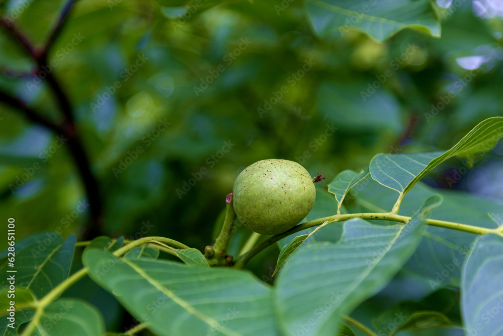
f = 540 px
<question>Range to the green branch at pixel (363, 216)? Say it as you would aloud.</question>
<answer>eleven inches</answer>
